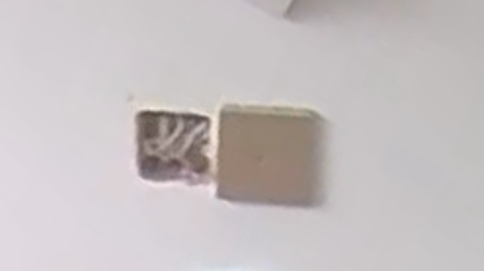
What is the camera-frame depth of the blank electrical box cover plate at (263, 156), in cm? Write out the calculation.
Edges: (215, 156), (326, 156)
True size parallel to the image plane ~ 10.3 cm
Size in pixels = 326 - 215 = 111 px
Focal length ~ 1320 px
Distance = focal length * true size / size in pixels = 1320 * 10.3 / 111 = 122.5 cm
